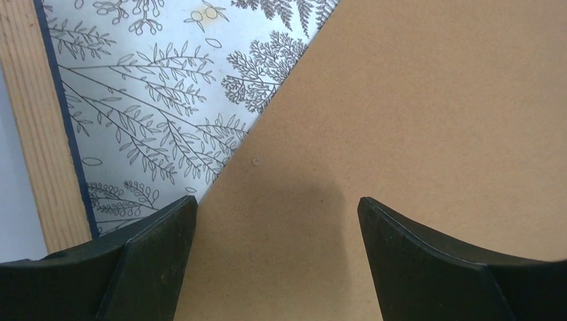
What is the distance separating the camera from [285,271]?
6.80 inches

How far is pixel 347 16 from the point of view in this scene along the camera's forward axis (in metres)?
0.19

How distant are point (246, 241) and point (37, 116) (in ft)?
0.37

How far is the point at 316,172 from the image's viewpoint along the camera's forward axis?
17.5 centimetres

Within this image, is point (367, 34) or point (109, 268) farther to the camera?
point (367, 34)

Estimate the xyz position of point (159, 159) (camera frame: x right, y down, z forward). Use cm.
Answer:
(-6.3, 0.0, 14.8)

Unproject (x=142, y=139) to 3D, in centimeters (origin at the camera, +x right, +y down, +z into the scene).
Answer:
(-7.1, -1.0, 14.5)

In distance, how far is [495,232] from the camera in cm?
23.5

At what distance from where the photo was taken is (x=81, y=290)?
6.3 centimetres

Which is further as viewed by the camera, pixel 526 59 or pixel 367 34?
pixel 526 59

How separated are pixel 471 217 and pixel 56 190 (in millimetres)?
269

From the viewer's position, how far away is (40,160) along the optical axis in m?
0.12

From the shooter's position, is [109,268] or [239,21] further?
[239,21]

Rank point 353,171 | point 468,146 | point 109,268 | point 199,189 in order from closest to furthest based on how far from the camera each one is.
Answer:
1. point 109,268
2. point 199,189
3. point 353,171
4. point 468,146

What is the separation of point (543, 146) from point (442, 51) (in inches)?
5.34

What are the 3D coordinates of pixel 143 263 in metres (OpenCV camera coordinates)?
(-0.044, 0.032, 0.090)

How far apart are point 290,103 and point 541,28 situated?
240 millimetres

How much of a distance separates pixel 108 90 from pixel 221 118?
0.06 metres

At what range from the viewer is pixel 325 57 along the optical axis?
0.18 metres

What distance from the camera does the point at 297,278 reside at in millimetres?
176

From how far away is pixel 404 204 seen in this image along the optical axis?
7.91 inches

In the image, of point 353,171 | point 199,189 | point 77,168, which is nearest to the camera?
point 77,168

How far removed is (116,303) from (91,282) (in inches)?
0.55
